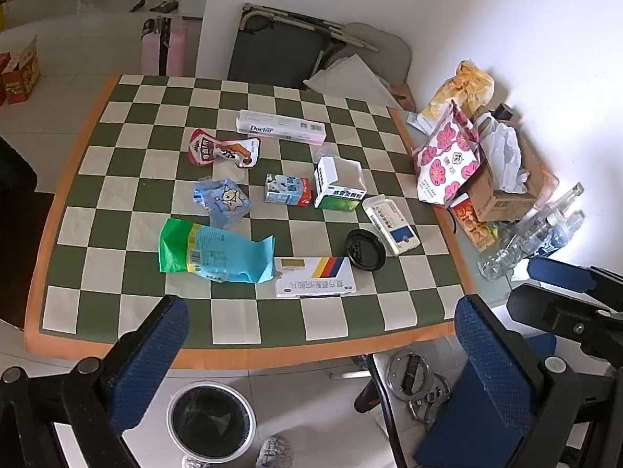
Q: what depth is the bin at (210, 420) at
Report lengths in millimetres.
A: Roughly 847mm from the viewpoint.
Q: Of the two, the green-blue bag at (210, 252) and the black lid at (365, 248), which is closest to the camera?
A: The green-blue bag, I think.
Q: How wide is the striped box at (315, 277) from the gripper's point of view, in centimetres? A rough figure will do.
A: It measures about 7cm.
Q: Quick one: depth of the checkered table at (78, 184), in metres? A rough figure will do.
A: It's 0.49m away.
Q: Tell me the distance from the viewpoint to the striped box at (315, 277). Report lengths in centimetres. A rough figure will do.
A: 56cm or so.
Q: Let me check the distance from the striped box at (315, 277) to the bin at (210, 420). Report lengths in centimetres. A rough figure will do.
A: Estimated: 75cm.
